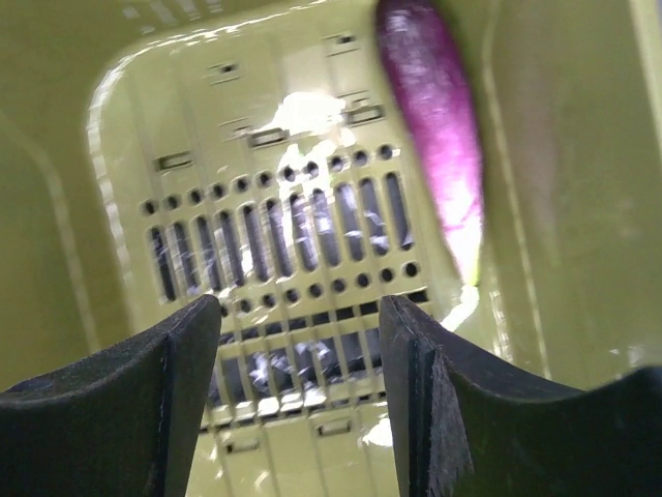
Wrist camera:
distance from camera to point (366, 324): 29.1cm.
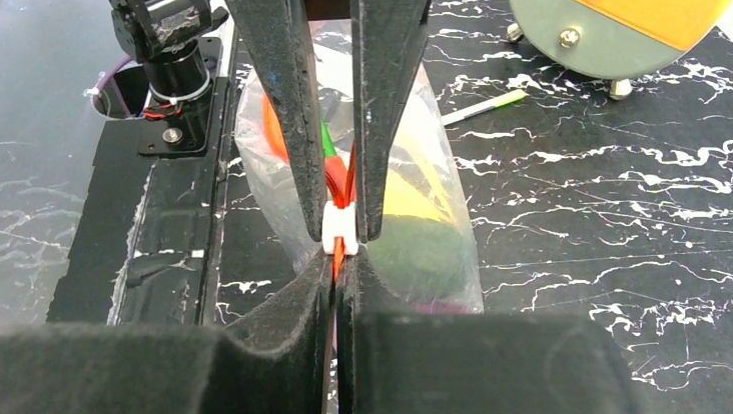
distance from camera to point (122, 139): 45.2cm.
